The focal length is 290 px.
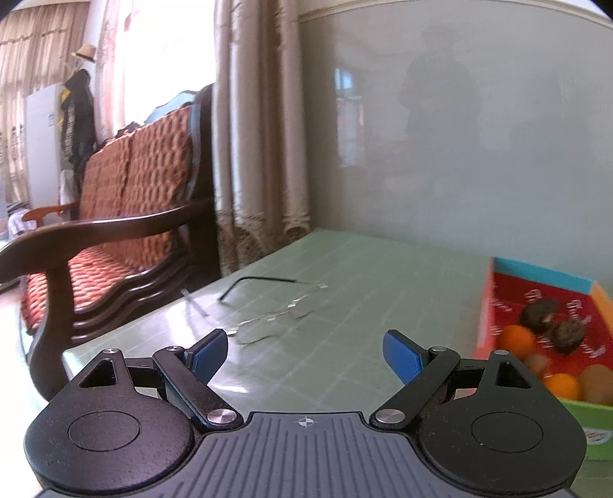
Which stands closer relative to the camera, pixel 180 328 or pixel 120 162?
pixel 180 328

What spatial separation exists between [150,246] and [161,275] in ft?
0.570

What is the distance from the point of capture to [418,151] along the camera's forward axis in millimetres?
493

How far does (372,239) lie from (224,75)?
472mm

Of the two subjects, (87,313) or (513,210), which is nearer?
(513,210)

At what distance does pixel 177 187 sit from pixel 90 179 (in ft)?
3.804

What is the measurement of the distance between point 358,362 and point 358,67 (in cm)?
57.2

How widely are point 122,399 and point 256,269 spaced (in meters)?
0.372

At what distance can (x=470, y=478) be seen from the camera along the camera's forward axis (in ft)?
0.118

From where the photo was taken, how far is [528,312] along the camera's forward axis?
244 mm

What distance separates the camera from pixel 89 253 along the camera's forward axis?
1.042 metres

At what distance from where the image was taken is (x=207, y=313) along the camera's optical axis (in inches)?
12.29

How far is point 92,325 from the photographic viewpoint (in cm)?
48.3

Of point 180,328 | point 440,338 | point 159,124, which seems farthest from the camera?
point 159,124

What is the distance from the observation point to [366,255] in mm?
470

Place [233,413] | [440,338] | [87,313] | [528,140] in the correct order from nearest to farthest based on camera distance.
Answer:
[233,413] → [440,338] → [528,140] → [87,313]

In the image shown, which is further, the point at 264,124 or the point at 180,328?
the point at 264,124

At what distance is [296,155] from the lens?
581mm

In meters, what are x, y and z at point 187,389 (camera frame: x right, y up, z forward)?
(-0.033, -0.035, 0.070)

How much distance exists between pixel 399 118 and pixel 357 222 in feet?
0.806

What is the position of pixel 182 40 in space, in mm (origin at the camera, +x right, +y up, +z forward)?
(-537, 984, 882)

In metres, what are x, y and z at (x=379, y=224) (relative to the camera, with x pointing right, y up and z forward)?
(0.157, 0.085, 0.592)

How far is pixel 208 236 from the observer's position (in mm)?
684
